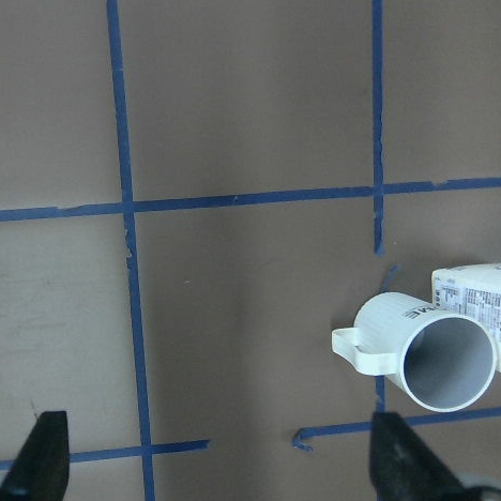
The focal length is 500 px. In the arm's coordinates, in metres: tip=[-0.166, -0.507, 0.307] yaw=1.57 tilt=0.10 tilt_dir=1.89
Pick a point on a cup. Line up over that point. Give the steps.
Cup: at (435, 351)
Where the gripper would land: (162, 280)
Offset right in the image ~ 0.253 m
Offset up in the image ~ -0.073 m
Image right, in the arm's axes = (cos(yaw), sin(yaw)) = (cos(1.57), sin(1.57)) = (0.001, 1.000)
Image up, in the arm's axes = (-sin(yaw), cos(yaw)) = (-1.000, 0.001)
Move = offset right * image right + offset up * image up = 0.253 * (0.001, 1.000) + (-0.073) * (-1.000, 0.001) = (0.073, 0.253) m
New position = tip + move = (-0.166, -0.507) + (0.073, 0.253) = (-0.093, -0.254) m
Distance to move = sqrt(0.073**2 + 0.253**2) = 0.263 m
Lined up to begin with (within 0.02 m)? 0.263 >= 0.02, so no
